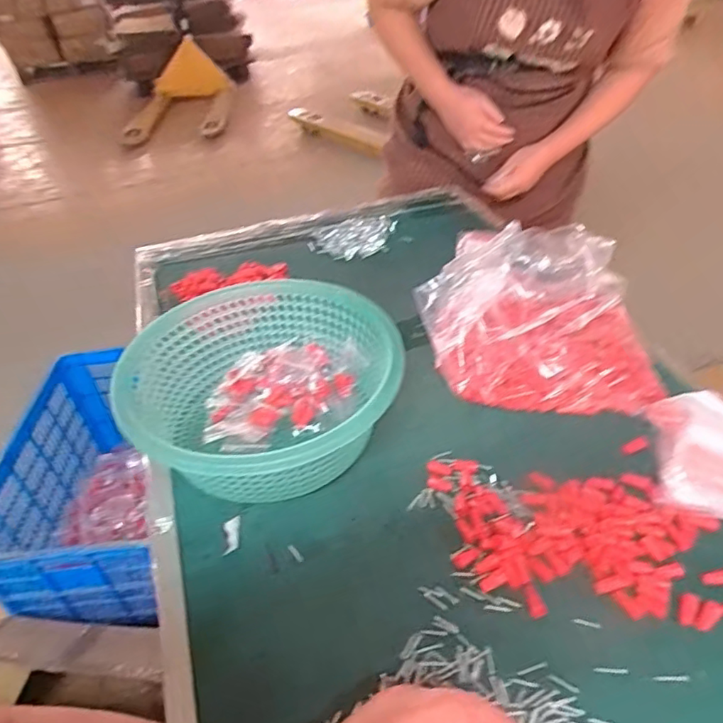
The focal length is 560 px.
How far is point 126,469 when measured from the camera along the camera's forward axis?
5.144 ft

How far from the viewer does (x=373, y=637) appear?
434 mm

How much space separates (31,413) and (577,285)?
1.31 meters

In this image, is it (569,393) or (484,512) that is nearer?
(484,512)

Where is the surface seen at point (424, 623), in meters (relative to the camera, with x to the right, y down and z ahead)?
(0.050, 0.206, 0.439)

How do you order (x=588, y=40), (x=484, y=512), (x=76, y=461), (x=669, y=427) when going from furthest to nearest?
(x=76, y=461) → (x=588, y=40) → (x=669, y=427) → (x=484, y=512)

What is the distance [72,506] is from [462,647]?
4.388 feet

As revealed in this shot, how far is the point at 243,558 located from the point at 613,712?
12.12 inches

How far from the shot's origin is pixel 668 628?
0.42 metres

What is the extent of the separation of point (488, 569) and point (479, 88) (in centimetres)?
91.8

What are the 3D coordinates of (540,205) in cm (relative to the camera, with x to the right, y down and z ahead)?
(39.1, -34.0, 121.2)

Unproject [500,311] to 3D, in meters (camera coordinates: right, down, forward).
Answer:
(0.169, -0.061, 0.678)

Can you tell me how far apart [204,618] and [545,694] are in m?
0.27

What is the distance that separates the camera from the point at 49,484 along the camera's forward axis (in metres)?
1.38

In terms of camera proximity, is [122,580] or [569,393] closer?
[569,393]

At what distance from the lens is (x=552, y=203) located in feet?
4.04

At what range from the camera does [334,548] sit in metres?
0.50

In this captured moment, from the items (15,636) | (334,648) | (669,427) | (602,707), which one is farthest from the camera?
(15,636)

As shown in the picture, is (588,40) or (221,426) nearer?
(221,426)

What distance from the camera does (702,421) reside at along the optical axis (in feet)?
1.76

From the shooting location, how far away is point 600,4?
35.24 inches

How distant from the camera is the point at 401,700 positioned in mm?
316

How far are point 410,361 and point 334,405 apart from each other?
114mm
